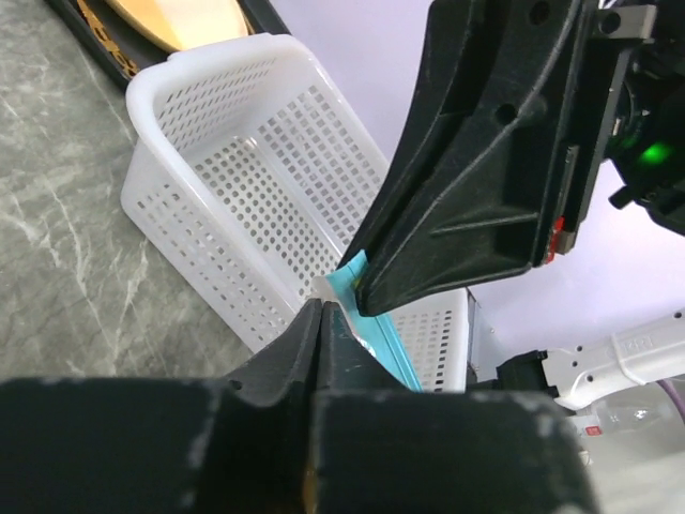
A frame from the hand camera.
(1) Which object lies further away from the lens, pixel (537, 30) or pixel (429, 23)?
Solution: pixel (429, 23)
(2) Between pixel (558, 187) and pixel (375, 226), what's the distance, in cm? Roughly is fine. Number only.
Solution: 7
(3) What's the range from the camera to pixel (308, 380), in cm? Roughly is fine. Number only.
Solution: 8
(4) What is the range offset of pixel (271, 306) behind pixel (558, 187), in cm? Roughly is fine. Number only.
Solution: 11
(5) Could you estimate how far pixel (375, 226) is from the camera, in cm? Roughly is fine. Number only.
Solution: 15
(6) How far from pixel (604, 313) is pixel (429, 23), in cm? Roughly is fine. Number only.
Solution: 79
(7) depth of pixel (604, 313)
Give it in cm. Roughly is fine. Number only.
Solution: 77
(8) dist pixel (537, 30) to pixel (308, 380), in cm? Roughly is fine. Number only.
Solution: 13
